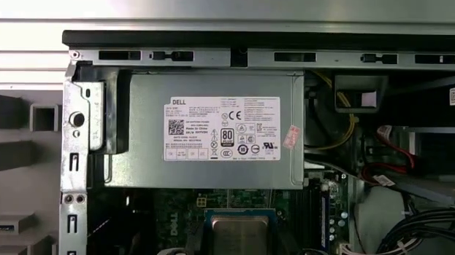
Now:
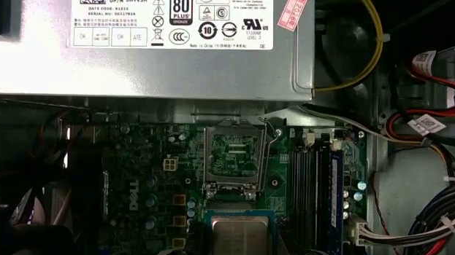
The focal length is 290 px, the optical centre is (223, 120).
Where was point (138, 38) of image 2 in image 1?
[203, 154]
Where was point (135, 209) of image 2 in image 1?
[175, 234]
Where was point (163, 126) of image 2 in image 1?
hidden
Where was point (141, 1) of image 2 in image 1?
[204, 132]
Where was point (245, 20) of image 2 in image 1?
[264, 143]
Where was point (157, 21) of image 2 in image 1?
[213, 144]
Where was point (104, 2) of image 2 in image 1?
[182, 133]
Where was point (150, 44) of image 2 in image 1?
[210, 158]
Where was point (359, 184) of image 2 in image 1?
[342, 214]
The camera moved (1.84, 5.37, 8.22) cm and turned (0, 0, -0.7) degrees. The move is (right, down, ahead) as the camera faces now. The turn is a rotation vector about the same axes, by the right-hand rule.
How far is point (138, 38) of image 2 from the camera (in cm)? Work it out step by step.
Match in image 1: (203, 154)
Lens distortion: small
Without the rotation = (203, 154) rotated by (0, 0, 0.7) degrees = (203, 154)
Parallax in y = 154 - 38 = 116 px
Pixels from centre = 154 - 120 = 34 px
Depth = (focal length * move down - pixels from centre * move ahead) / parallax = (290 * 5.37 - 34 * 8.22) / 116 = (1557.3 - 279.48) / 116 = 1277.82 / 116 = 11.0 cm
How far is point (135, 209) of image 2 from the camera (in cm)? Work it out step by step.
Match in image 1: (175, 234)
Lens distortion: small
Without the rotation = (175, 234) rotated by (0, 0, 0.7) degrees = (174, 233)
Parallax in x = 174 - 135 = 39 px
Pixels from centre = 174 - 223 = -49 px
Depth = (focal length * move right - pixels from centre * move ahead) / parallax = (290 * 1.84 - (-49) * 8.22) / 39 = (533.6 - (-402.78)) / 39 = 936.38 / 39 = 24.0 cm
